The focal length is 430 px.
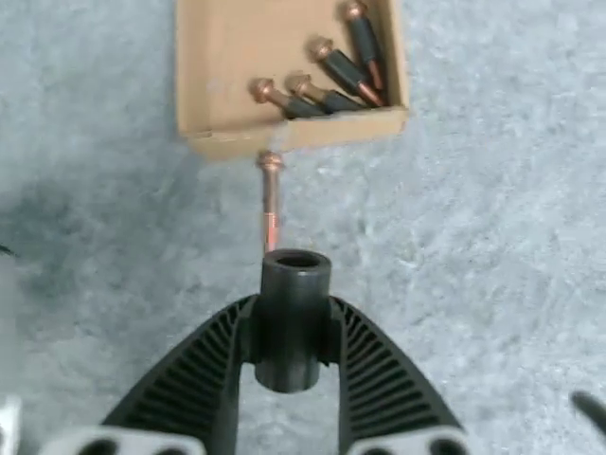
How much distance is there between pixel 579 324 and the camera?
28.2 centimetres

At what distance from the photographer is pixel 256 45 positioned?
0.344 meters

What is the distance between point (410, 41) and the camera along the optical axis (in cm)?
33.3

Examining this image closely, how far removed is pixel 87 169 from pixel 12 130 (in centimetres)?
8.0

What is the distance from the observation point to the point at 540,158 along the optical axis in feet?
1.002

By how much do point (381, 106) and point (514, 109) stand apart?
9.7 cm

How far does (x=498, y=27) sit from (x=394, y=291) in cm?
21.7

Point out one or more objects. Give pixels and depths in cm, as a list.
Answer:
- black sleeve (292, 294): 10.8 cm
- bare bolt (270, 199): 31.1 cm
- grey table (492, 217): 30.1 cm
- cardboard box (294, 133): 29.2 cm

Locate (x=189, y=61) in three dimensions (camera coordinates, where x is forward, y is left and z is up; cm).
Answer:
(30.6, 8.8, 11.9)

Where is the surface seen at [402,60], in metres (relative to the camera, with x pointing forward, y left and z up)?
(0.278, -0.058, 0.109)

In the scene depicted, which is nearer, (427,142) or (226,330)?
(226,330)

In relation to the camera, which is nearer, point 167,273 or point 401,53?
point 401,53

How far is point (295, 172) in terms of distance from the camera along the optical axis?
0.322 metres

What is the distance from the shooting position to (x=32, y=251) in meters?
0.332

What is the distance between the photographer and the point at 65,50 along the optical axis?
1.197ft

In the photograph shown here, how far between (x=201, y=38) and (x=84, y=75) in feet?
0.357

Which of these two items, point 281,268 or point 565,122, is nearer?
point 281,268

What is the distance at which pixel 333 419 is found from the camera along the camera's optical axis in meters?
0.286
